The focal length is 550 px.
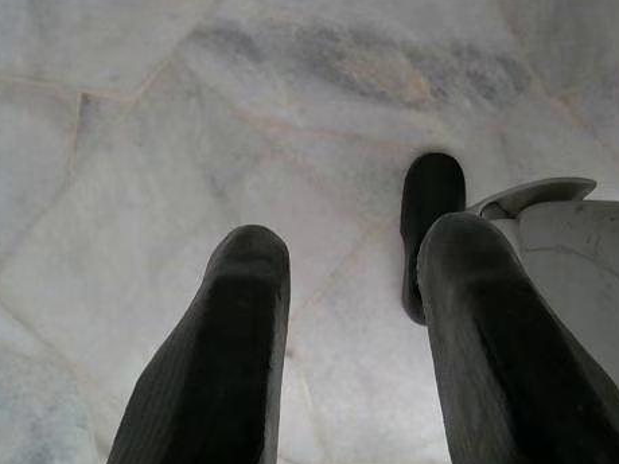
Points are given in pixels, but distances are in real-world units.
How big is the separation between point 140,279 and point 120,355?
0.100 m

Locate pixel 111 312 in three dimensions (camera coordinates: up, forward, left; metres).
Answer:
(-0.099, 0.678, 0.243)

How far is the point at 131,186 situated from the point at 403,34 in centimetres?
36.4

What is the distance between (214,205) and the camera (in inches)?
25.60

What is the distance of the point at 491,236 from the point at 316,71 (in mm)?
566

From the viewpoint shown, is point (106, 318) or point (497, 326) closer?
point (497, 326)

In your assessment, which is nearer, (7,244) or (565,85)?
(565,85)

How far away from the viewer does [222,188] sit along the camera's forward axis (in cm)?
64.7

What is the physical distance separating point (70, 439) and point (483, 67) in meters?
0.676

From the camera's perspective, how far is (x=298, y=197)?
2.107ft

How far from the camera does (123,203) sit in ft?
2.166

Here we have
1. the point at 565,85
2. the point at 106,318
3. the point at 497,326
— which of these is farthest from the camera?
the point at 106,318

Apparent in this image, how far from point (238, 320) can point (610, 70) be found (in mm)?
659

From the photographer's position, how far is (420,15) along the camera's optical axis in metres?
0.608

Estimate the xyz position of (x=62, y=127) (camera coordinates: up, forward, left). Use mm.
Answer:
(126, 655, 296)

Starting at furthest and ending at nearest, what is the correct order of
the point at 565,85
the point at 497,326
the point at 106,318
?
the point at 106,318, the point at 565,85, the point at 497,326

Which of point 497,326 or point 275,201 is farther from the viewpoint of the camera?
point 275,201

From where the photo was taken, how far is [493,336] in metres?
0.067

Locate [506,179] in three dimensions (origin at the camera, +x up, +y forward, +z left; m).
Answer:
(0.060, 0.622, -0.226)

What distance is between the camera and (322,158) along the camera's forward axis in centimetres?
63.4

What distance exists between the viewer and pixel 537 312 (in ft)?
0.226

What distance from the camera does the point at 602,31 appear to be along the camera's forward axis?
0.592 m

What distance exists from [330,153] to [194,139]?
0.526 feet
